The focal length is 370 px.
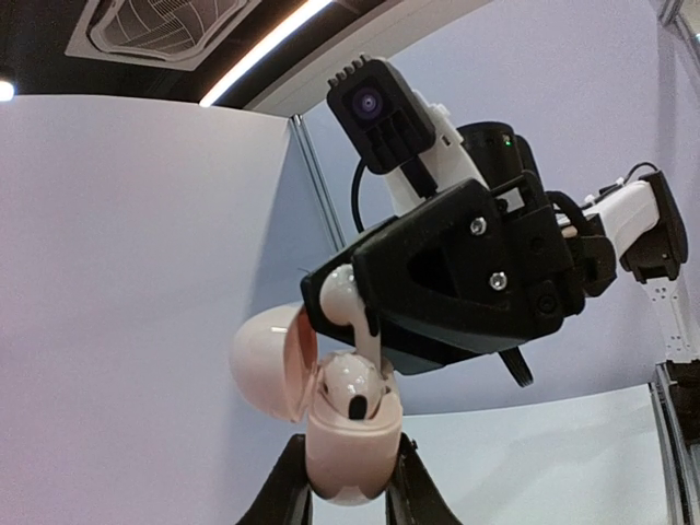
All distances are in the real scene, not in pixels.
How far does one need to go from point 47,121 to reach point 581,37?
1087 millimetres

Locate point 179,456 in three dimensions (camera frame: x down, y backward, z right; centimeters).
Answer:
(35.4, -55.2, -29.6)

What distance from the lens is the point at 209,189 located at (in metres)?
0.773

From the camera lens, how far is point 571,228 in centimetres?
25.0

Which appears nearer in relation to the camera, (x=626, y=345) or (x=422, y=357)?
(x=422, y=357)

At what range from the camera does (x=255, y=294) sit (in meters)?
0.801

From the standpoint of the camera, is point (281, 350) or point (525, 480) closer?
point (281, 350)

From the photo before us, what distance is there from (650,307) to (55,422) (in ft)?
3.735

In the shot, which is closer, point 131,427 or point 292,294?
point 131,427

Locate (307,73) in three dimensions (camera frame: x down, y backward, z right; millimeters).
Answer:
(-1426, -2656, -302)

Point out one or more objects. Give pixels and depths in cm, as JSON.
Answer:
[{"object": "open pink charging case", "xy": [348, 439], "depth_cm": 6.4}, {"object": "white earbud", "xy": [341, 296], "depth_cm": 9.1}]

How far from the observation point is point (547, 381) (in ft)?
2.577

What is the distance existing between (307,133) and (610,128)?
32.20 inches

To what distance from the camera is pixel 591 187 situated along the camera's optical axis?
671 mm

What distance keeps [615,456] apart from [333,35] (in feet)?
9.216

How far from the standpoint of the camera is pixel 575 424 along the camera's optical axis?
0.601m

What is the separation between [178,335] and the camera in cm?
63.0

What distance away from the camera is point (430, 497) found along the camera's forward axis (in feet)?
0.207
